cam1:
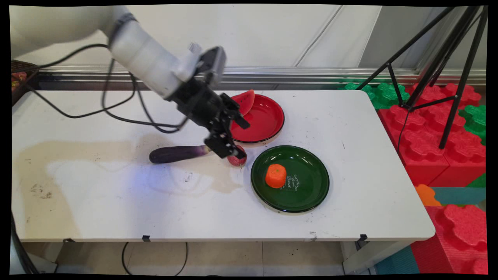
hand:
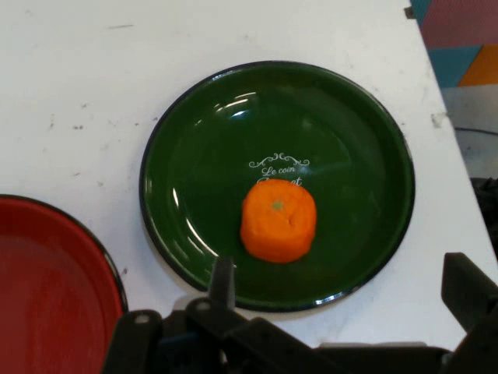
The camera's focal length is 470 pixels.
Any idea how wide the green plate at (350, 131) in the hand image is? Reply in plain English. The width of the green plate at (350, 131) in the hand image is 22.4 centimetres.
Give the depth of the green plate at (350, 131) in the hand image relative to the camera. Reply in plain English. The green plate at (350, 131) in the hand image is at a depth of 43.0 centimetres.
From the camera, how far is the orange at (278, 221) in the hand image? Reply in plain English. The distance from the camera to the orange at (278, 221) in the hand image is 35.4 centimetres.
